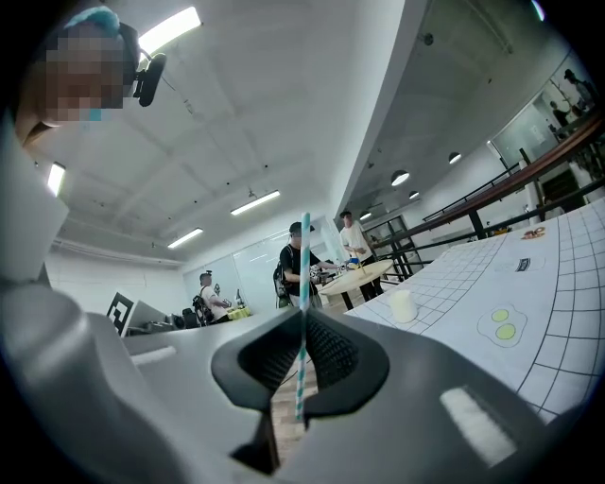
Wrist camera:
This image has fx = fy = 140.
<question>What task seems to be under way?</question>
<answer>Handling a straw, perhaps to put it in a cup</answer>
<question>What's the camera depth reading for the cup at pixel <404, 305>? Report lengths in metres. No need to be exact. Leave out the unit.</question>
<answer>0.4</answer>
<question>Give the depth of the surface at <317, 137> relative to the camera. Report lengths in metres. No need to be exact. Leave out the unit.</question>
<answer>2.7</answer>
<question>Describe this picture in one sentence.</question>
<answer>A gripper holds a striped straw upright beside a table with a white grid-patterned cover, in a white room where several people are busy in the background.</answer>
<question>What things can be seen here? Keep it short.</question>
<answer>Gripper, striped straw, white cup, grid-patterned table cover, round table, people, railing, ceiling lights</answer>
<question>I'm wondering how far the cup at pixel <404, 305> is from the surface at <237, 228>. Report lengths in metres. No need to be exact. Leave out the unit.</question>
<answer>4.5</answer>
